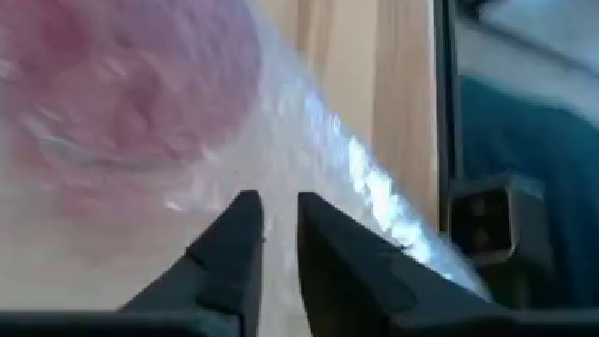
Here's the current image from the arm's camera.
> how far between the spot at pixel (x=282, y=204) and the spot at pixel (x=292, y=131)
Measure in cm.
Straight line: 4.3 cm.
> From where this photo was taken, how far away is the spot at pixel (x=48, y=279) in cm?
Somewhere near 19.9 cm.
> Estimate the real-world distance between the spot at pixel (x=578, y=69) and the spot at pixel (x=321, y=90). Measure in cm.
Somewhere around 182.9 cm.
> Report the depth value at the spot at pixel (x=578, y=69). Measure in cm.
Approximately 181.6 cm.
